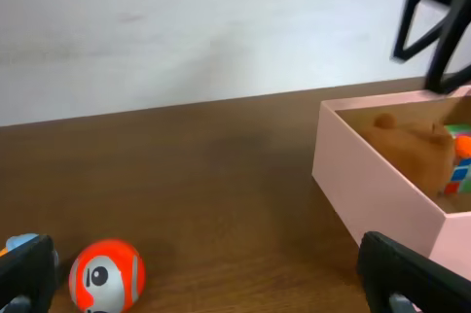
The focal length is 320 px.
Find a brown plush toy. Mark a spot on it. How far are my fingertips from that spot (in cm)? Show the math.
Where the fingertips would meet: pixel (208, 250), depth ≈ 9.5 cm
Brown plush toy: pixel (415, 144), depth ≈ 29.8 cm
Forward = object depth − fingertip depth = 29.8 − 9.5 = 20.3 cm
Right of the fingertips ≈ 19.4 cm
Down from the fingertips ≈ -2.9 cm
Distance = √(forward² + right² + down²) = √(20.3² + 19.4² + (-2.9)²) = 28.2 cm
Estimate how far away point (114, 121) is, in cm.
58.4
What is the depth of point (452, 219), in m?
0.185
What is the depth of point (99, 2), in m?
0.527
